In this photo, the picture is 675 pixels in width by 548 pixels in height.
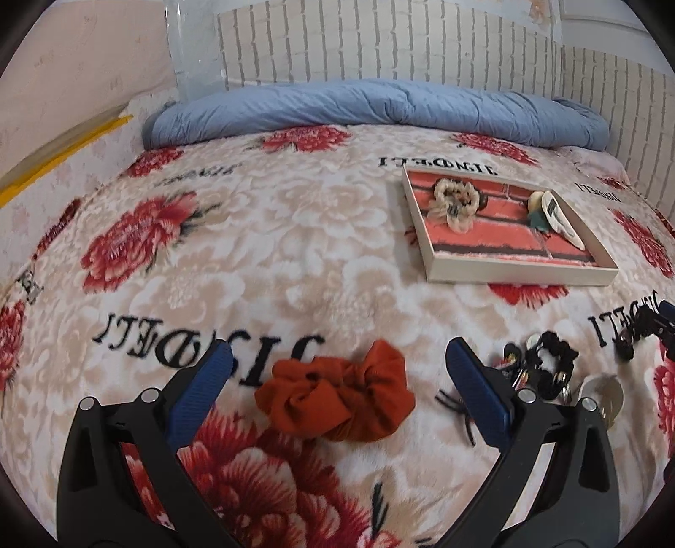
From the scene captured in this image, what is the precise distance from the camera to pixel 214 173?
20.23 inches

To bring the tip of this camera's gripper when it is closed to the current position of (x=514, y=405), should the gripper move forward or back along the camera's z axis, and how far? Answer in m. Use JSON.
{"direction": "back", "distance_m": 0.071}

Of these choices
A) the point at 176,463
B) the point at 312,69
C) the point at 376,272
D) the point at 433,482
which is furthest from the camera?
the point at 312,69

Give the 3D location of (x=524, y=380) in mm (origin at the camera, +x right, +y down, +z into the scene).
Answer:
(146, 88, 151)

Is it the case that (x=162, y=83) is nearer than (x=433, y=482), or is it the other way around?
(x=433, y=482)

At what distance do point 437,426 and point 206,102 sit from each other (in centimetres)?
108.8

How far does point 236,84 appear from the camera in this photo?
38.26 inches

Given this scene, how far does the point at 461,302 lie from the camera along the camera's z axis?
9.30 inches

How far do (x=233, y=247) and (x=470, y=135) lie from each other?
82.8 centimetres

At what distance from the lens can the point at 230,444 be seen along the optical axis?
140 millimetres

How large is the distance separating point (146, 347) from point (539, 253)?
19.15 inches

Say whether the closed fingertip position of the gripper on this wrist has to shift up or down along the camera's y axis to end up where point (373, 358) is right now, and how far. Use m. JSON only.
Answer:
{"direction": "down", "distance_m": 0.026}

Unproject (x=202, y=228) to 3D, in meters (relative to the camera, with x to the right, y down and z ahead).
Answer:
(-0.195, -0.058, 0.340)

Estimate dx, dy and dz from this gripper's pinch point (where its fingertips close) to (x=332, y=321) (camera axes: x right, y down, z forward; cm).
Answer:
(-0.4, 1.2, 9.6)

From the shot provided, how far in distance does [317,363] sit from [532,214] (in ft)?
1.262

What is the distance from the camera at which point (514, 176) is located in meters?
0.475

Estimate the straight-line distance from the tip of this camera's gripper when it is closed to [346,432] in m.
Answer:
0.065

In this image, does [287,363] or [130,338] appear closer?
[287,363]

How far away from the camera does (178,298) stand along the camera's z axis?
0.246m

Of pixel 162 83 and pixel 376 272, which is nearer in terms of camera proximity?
pixel 376 272

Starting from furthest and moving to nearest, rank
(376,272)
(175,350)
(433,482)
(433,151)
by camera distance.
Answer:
(433,151), (376,272), (175,350), (433,482)

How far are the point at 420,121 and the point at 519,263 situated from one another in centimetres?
69.7

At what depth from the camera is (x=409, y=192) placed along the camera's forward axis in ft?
1.133

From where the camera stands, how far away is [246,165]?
0.526 m

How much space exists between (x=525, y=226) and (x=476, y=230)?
10.6cm

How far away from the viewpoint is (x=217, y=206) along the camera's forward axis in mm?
389

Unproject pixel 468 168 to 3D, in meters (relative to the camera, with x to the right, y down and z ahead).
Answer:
(0.287, -0.218, 0.488)
